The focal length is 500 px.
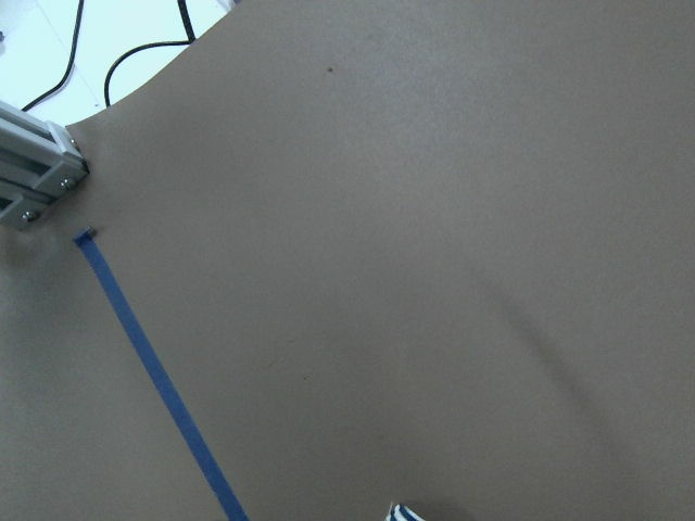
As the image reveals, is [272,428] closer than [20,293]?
Yes

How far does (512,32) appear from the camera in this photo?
277 mm

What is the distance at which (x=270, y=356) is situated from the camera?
280mm

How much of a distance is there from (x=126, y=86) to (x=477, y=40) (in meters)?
0.329

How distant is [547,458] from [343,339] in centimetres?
11.5

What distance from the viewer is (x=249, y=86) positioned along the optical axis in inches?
12.18

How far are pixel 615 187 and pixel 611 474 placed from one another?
13.8 centimetres

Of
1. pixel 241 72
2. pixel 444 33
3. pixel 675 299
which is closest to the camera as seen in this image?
pixel 675 299

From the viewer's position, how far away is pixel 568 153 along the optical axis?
26.0 centimetres

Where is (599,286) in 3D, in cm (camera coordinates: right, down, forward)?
(12.3, 1.3, 24.7)

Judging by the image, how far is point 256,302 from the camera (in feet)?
0.941

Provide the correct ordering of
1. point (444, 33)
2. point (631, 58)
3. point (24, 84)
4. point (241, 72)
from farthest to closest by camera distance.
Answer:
point (24, 84) → point (241, 72) → point (444, 33) → point (631, 58)

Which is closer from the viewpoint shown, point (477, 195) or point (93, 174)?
point (477, 195)

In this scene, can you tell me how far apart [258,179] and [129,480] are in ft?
0.620

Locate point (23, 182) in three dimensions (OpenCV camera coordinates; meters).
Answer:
(-0.193, -0.045, 0.297)

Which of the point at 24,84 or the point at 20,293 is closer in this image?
the point at 20,293

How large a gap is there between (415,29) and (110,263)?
9.13 inches

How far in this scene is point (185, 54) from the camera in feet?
1.063

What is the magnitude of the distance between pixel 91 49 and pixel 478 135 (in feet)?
1.301

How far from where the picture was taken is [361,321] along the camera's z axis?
27.1 centimetres

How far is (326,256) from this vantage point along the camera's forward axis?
0.282 metres

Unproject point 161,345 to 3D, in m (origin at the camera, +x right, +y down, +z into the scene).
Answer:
(-0.111, 0.051, 0.296)

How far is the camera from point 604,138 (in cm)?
25.7
